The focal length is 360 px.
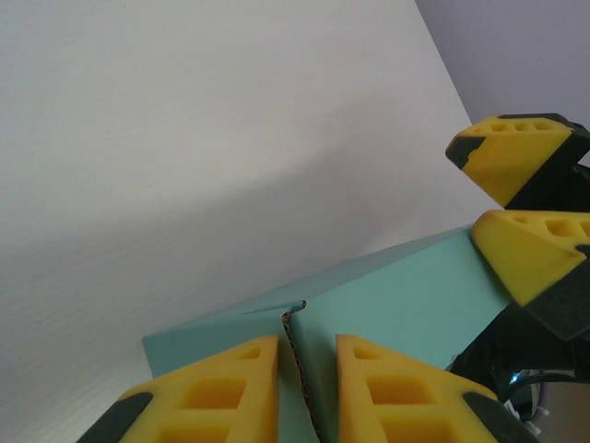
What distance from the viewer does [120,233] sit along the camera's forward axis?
16.8cm

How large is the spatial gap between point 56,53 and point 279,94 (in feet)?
0.480

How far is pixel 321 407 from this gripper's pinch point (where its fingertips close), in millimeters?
13

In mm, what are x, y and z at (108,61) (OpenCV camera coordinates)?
(-96, -83, 187)

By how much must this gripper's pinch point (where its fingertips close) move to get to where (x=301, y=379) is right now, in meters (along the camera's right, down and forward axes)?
(0.001, 0.007, 0.001)

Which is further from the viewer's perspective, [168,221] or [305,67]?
[305,67]

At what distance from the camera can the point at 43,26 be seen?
6.66 inches

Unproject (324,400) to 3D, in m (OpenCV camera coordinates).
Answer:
(0.008, 0.045, 0.091)

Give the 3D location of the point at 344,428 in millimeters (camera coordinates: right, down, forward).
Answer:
(10, 38, 66)

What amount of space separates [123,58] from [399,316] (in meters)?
0.188

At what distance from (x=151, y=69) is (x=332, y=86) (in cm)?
17.2

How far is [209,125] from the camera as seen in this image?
0.221m

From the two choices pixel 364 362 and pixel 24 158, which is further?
pixel 24 158

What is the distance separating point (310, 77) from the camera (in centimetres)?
30.6

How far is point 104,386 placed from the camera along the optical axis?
0.148 metres

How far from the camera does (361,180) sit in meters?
0.317

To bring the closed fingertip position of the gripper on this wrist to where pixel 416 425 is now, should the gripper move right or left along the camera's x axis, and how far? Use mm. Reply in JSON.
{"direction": "right", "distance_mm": 18}

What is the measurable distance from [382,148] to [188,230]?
232 mm

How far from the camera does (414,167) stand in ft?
1.291

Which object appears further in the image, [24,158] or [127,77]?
[127,77]

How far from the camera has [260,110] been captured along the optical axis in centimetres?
25.4

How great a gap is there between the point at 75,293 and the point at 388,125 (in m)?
0.327

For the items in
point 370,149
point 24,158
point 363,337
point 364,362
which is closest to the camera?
point 364,362

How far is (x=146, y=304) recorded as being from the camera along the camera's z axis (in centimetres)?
16.7

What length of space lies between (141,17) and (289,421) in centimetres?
22.1

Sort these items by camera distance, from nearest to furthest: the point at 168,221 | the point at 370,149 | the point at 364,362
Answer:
1. the point at 364,362
2. the point at 168,221
3. the point at 370,149

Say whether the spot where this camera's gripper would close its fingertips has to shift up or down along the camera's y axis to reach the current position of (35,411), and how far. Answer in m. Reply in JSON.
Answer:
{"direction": "down", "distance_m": 0.035}
